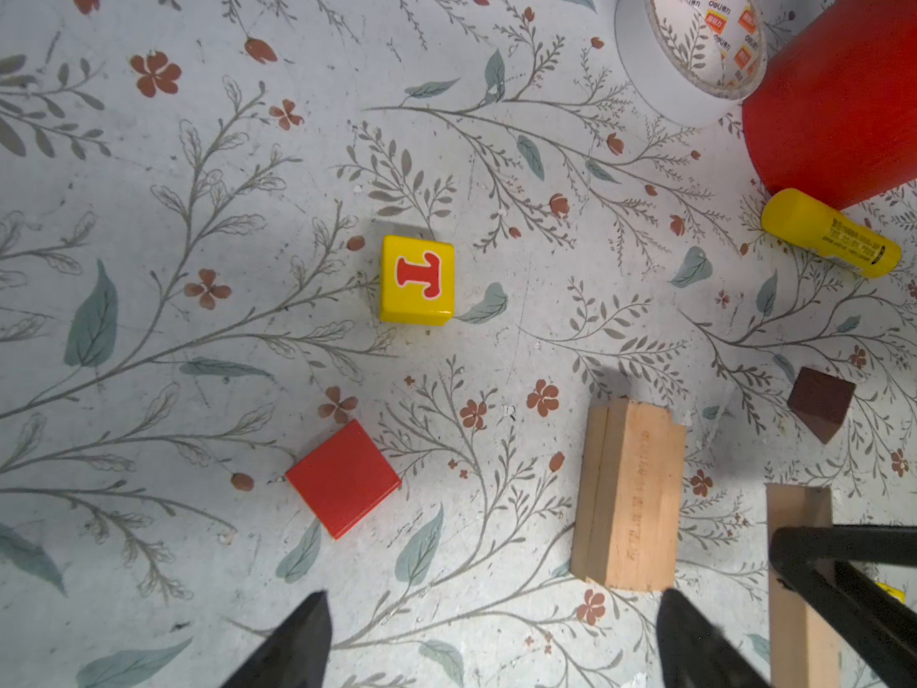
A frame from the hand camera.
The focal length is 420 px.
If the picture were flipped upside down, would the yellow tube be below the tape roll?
No.

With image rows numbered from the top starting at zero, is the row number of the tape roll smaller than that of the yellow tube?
Yes.

